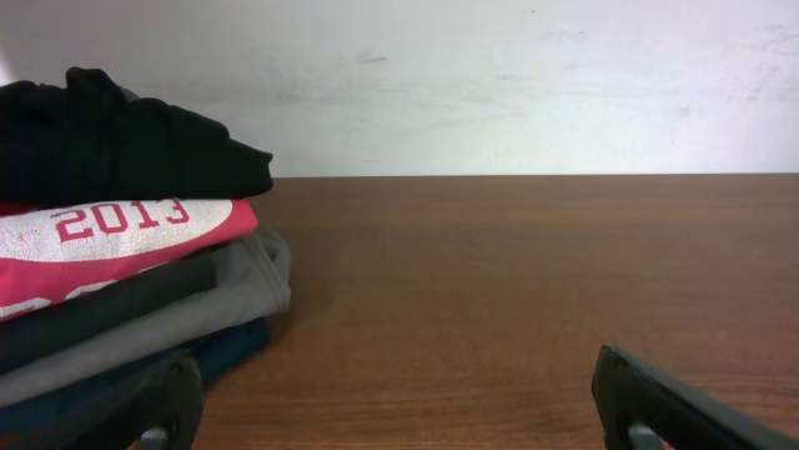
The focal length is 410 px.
distance camera to the dark fabric seen at (48,330): 240 millimetres
